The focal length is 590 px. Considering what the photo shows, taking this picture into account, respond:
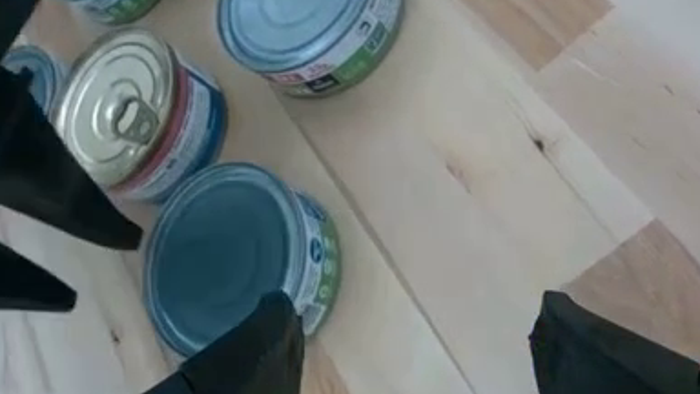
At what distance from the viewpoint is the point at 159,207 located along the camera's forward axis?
32.0 cm

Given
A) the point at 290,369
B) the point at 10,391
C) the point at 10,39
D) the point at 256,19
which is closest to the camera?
the point at 290,369

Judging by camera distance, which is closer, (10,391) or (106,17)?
(10,391)

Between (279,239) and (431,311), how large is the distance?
6.6 centimetres

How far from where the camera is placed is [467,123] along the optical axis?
24.8 cm

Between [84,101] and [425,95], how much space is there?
0.569 ft

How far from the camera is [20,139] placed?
224 mm

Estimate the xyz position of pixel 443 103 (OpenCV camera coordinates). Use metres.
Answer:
(0.040, -0.040, 0.256)

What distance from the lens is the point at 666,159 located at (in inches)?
8.17

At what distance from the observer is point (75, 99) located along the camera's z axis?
0.307m

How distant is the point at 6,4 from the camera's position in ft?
0.622

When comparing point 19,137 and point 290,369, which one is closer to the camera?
point 290,369

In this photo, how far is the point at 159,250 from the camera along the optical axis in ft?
0.850

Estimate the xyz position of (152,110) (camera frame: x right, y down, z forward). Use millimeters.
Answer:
(-93, -40, 281)

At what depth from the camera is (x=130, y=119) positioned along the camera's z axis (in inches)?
11.27

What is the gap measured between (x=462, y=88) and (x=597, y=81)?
5.4 cm

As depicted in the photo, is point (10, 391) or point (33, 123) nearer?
point (33, 123)

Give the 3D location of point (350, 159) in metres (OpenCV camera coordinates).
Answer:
(0.000, -0.017, 0.271)

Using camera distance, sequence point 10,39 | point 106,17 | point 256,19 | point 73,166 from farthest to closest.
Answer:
point 106,17
point 256,19
point 73,166
point 10,39

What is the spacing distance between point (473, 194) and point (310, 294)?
0.252 feet

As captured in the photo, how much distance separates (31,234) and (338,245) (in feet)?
0.725

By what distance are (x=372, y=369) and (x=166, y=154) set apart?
137 millimetres

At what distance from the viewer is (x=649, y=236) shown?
203 mm
